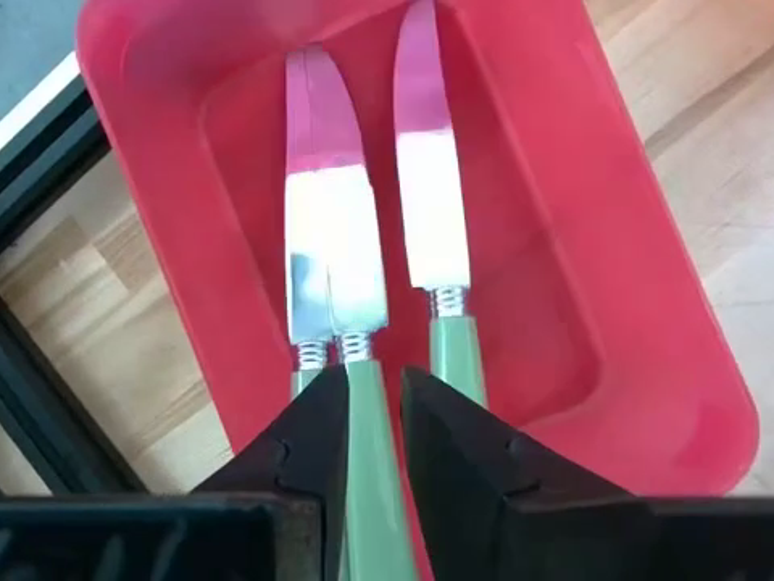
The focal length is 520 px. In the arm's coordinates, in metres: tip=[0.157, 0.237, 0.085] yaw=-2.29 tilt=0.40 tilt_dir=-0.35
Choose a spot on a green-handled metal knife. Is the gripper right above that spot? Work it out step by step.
Green-handled metal knife: at (352, 307)
Spot straight below the gripper: (384, 366)
Gap right in the image ≈ -0.009 m
Gap up in the image ≈ 0.016 m
Image right, in the arm's axes = (cos(yaw), sin(yaw)) = (cos(-2.29), sin(-2.29)) = (-0.659, -0.752)
Image up, in the arm's axes = (-sin(yaw), cos(yaw)) = (0.752, -0.659)
Move = gap right × image right + gap up × image up = -0.009 × (-0.659, -0.752) + 0.016 × (0.752, -0.659) = (0.018, -0.004) m
New position = tip + move = (0.157, 0.237) + (0.018, -0.004) = (0.175, 0.233) m
Length of the move = √(0.018² + (-0.004)²) = 0.018 m
Lined up (within 0.02 m)? 0.018 < 0.02, so yes
